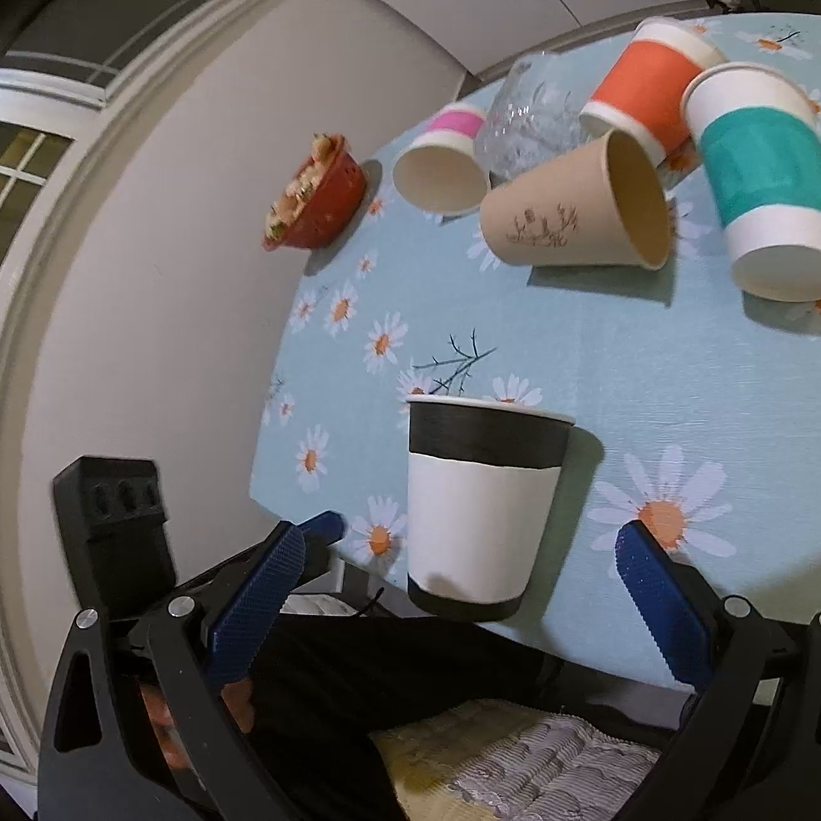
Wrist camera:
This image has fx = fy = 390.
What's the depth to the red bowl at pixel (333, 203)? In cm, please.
Maybe 40.0 cm.
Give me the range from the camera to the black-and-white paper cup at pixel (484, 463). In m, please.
Around 0.145 m.
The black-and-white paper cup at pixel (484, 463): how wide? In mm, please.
I'd estimate 61 mm.
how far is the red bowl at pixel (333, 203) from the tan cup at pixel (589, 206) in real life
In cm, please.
That's roughly 37.5 cm.
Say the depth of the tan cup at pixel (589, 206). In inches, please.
5.4 in from the camera.
